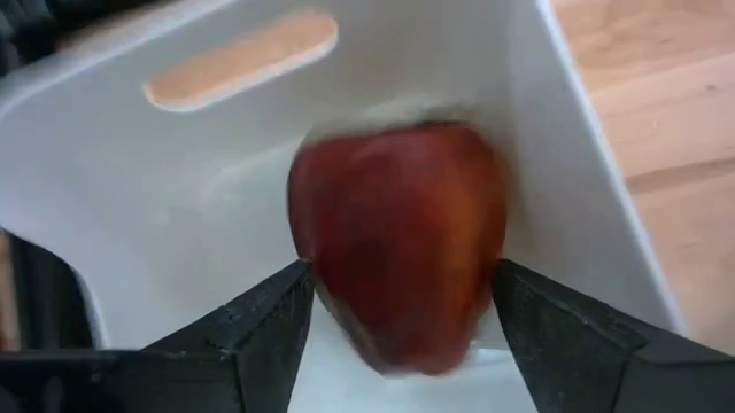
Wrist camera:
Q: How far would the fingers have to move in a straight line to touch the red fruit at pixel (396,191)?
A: 2.7 cm
